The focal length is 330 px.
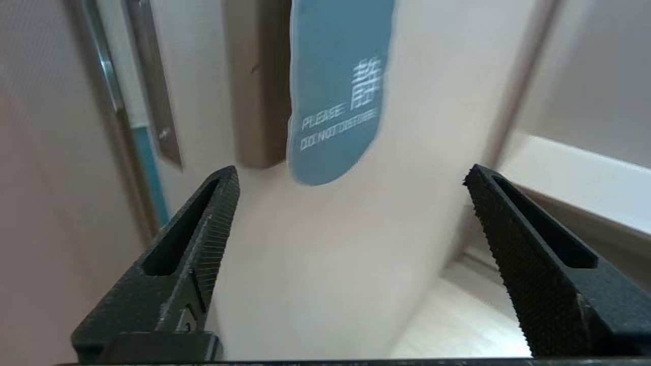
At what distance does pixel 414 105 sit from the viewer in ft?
1.387

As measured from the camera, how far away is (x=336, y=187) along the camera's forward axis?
0.332 meters

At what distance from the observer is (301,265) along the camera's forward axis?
13.44 inches

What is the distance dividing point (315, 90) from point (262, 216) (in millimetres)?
127

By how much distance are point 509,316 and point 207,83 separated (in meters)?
1.262

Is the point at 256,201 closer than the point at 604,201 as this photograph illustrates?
Yes

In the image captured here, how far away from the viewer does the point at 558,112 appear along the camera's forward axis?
1.335m

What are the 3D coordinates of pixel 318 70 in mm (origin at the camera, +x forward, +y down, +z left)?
(150, -53, 4)

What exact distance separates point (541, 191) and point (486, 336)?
19.55 inches

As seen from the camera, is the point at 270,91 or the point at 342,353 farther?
the point at 342,353

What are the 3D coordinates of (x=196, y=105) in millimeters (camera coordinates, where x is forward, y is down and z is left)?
(170, -42, 67)

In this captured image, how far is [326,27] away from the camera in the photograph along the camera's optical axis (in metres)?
0.144

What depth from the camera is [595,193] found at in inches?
41.83

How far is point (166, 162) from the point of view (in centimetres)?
18.0

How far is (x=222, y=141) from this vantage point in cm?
19.1

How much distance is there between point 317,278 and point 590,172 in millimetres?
1265

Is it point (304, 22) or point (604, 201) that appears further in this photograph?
point (604, 201)

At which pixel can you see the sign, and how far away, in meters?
(338, 87), 0.168 meters
